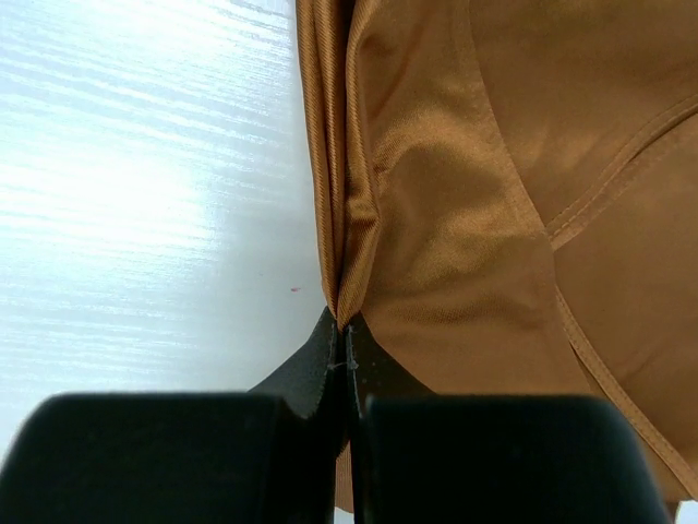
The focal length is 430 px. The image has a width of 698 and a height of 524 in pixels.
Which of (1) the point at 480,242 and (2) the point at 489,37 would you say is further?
(1) the point at 480,242

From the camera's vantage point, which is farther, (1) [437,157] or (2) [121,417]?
(1) [437,157]

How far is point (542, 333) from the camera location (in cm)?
18.6

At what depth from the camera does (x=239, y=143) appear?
14.0 cm

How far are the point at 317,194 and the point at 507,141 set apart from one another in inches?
2.92

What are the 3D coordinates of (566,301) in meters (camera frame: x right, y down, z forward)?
(0.097, 0.017, 0.187)

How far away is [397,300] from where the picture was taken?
0.17 metres

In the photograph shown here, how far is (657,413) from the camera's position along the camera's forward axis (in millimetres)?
220

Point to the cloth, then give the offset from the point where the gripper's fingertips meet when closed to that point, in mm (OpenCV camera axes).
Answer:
(470, 195), offset (48, -46, 11)

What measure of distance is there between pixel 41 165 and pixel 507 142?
158mm

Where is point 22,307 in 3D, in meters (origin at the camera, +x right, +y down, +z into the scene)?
(-0.109, 0.015, 0.142)

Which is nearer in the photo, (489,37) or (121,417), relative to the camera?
(121,417)

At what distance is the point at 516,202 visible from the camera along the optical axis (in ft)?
0.54

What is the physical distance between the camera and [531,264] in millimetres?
174

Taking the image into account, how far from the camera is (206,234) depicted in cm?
14.6

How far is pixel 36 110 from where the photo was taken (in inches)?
5.01

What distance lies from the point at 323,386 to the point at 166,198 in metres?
0.09
